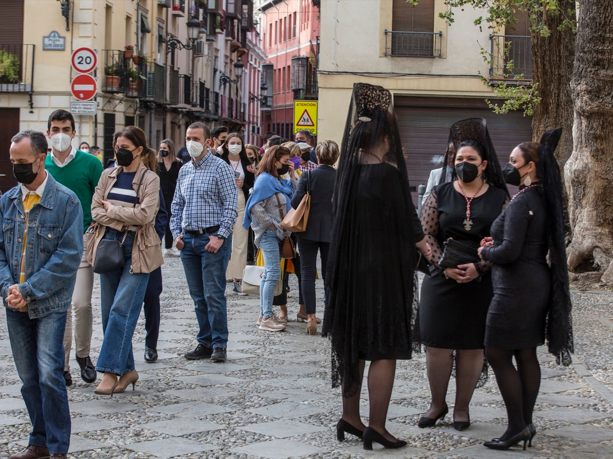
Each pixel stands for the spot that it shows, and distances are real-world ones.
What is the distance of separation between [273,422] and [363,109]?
2.11 metres

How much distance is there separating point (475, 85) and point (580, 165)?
13323mm

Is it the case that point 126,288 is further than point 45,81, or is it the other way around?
point 45,81

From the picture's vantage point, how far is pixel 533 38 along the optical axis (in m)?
16.7

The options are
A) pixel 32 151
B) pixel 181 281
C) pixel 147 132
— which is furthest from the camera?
pixel 147 132

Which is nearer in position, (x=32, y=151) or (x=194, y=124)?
(x=32, y=151)

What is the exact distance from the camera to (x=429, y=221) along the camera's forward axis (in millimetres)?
5874

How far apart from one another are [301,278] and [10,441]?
4563 millimetres

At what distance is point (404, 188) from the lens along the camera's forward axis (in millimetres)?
5359

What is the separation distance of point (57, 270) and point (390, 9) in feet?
74.3

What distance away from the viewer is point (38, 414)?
5.00 m

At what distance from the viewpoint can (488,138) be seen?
5766 millimetres

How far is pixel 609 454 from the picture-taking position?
17.5 ft

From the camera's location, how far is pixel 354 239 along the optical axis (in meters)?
5.34

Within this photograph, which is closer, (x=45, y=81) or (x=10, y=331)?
(x=10, y=331)

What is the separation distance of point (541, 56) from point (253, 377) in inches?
445

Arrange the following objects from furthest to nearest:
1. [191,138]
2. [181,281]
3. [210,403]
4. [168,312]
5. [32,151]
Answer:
[181,281]
[168,312]
[191,138]
[210,403]
[32,151]

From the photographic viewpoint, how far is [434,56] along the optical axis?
86.2 ft

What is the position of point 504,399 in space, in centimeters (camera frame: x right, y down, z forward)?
(117, 101, 540)

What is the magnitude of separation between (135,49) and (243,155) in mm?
23497

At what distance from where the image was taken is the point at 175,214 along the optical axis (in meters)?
8.18

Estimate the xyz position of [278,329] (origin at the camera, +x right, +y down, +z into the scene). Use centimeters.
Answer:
(-29, 105, 958)

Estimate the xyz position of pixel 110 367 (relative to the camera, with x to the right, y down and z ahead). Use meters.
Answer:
(-1.41, 0.99, 6.60)
